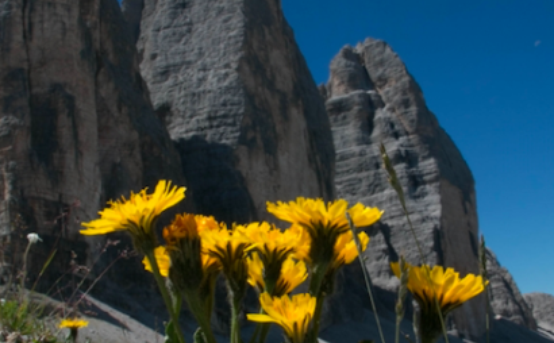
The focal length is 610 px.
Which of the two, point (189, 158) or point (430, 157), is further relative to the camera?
point (430, 157)

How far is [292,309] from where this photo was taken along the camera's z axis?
1.75m

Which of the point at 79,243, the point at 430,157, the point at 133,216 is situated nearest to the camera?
the point at 133,216

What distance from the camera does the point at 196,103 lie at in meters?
22.6

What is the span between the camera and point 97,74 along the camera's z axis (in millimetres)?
17465

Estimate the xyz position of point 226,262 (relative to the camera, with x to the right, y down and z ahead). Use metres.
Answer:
(-0.17, 0.30, 2.04)

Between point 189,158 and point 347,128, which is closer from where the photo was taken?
point 189,158

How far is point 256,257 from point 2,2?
51.6ft

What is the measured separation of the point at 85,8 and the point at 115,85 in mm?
2303

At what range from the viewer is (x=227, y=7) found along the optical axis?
79.6 ft

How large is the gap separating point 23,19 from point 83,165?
4.11 meters

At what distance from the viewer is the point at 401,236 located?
35744 mm

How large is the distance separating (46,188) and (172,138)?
25.8ft

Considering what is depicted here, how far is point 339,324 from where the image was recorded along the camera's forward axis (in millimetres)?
23474

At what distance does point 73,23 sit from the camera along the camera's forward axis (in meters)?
16.1

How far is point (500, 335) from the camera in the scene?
37.3 metres

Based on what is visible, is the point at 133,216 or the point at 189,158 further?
the point at 189,158

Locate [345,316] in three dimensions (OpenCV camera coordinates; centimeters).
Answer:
(272, 576, 2437)

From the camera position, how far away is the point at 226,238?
2.04 meters

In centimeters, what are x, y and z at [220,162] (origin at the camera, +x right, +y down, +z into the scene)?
(-192, -31, 2102)

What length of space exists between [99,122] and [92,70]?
1.48 m

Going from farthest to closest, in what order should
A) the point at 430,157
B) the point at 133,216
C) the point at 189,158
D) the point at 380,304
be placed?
the point at 430,157 > the point at 380,304 > the point at 189,158 > the point at 133,216

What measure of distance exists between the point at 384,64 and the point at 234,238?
139ft
